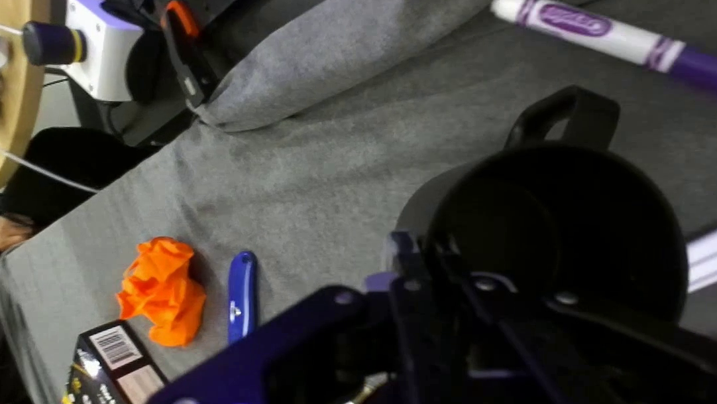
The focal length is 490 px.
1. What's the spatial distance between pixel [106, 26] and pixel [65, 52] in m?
0.049
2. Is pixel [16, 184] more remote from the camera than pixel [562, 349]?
Yes
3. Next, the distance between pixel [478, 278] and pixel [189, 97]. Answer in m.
0.334
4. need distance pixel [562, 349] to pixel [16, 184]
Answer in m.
1.270
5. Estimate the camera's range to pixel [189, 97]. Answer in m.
0.400
